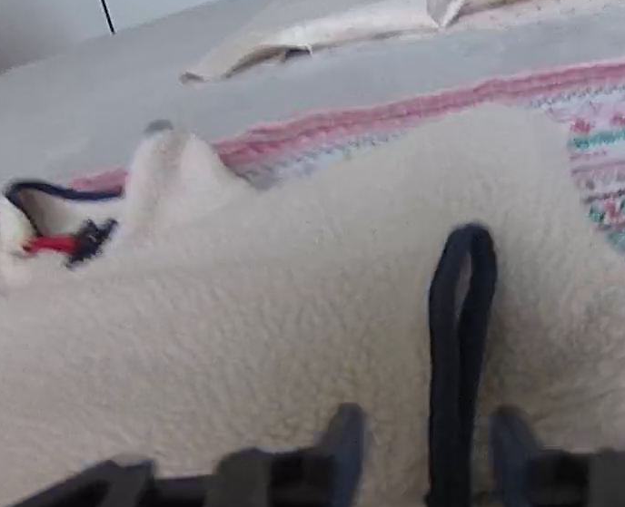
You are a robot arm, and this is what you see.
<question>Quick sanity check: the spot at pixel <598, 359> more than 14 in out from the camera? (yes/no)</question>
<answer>No</answer>
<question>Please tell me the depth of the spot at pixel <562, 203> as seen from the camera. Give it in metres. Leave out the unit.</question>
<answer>0.239</answer>
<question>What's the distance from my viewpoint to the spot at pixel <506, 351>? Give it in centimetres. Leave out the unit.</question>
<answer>20.1</answer>
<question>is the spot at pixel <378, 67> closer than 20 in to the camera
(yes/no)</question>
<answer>No</answer>
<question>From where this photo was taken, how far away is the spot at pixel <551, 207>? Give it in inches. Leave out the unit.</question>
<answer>9.4</answer>
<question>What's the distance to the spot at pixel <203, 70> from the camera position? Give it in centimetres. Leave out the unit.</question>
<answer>77.4</answer>
